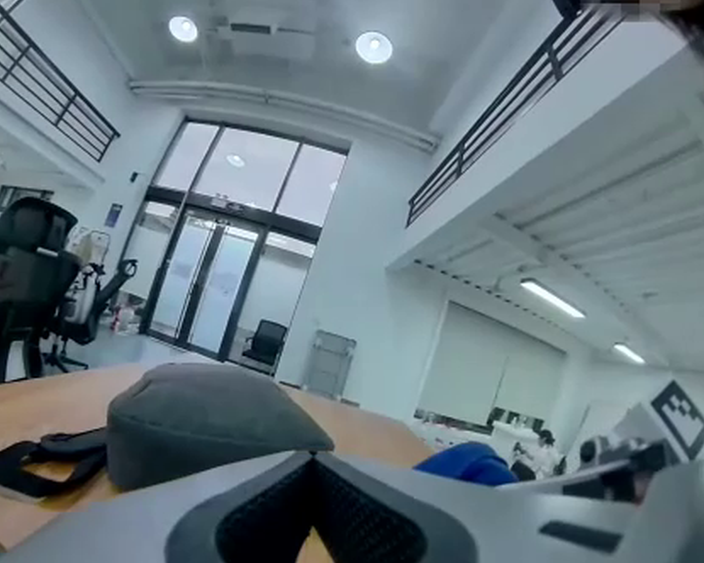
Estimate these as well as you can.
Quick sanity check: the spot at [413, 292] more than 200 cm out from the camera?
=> Yes
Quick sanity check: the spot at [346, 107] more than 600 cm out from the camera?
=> No
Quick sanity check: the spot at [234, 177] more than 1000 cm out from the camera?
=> No
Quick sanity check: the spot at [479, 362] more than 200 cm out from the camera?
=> Yes
